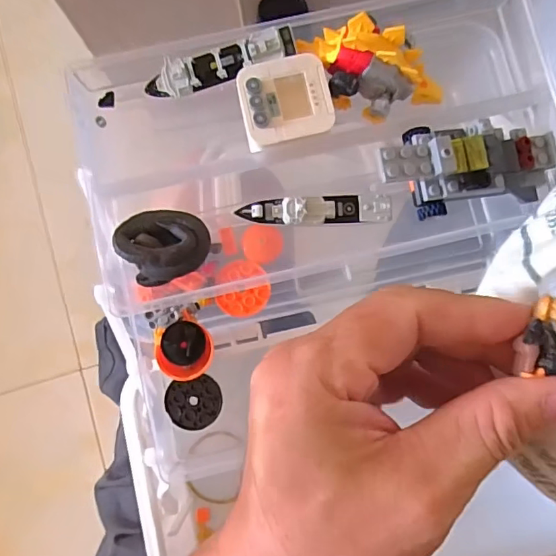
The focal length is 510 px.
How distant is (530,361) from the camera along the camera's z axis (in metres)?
0.174

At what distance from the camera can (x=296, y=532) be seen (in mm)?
162

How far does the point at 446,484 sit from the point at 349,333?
0.055m

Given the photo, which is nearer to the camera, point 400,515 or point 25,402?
point 400,515

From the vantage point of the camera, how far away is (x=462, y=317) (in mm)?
172

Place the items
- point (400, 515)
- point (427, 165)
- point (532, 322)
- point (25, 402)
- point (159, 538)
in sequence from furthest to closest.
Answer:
1. point (25, 402)
2. point (159, 538)
3. point (427, 165)
4. point (532, 322)
5. point (400, 515)

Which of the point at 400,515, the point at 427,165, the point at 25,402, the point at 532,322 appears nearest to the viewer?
the point at 400,515

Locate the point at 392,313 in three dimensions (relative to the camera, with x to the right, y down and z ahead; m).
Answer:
(0.038, 0.012, 0.167)

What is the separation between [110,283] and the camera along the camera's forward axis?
9.26 inches

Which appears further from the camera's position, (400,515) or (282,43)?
(282,43)

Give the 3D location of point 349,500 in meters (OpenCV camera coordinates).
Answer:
(0.022, 0.070, 0.159)

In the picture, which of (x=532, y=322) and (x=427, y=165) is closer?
(x=532, y=322)

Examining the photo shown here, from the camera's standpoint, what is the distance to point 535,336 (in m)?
0.175

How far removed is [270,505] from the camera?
167 millimetres

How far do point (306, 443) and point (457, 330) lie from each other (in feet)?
0.209

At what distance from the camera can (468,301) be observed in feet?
0.570

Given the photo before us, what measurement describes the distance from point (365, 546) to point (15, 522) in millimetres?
1007

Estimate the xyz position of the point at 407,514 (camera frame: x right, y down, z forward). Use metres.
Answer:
(0.040, 0.072, 0.155)

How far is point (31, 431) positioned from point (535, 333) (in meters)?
0.956

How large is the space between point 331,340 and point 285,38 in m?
0.159

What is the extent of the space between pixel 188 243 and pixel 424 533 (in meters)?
0.152

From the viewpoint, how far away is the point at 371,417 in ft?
0.548

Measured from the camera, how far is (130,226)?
0.239 meters
